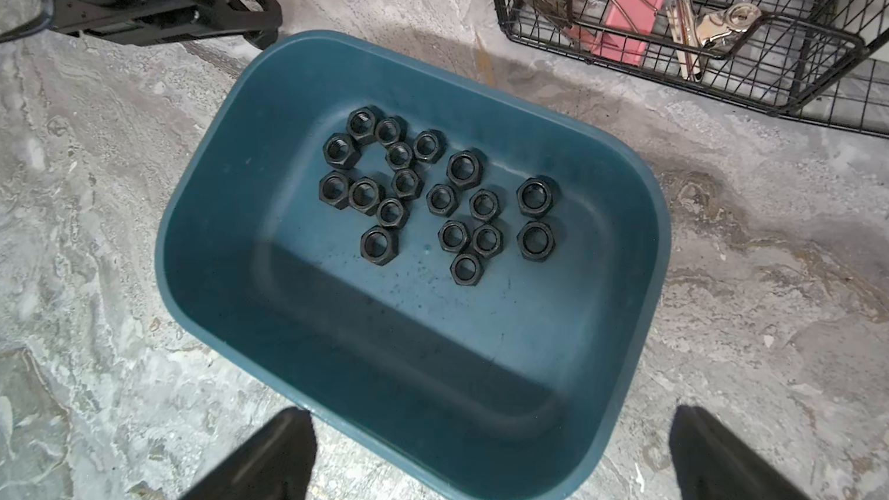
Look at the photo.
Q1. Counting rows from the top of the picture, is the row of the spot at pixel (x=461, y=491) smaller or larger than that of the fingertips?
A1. larger

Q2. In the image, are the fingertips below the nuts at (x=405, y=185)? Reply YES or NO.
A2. YES

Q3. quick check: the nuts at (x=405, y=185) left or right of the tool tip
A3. left

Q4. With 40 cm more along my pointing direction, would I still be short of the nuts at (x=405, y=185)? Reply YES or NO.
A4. NO

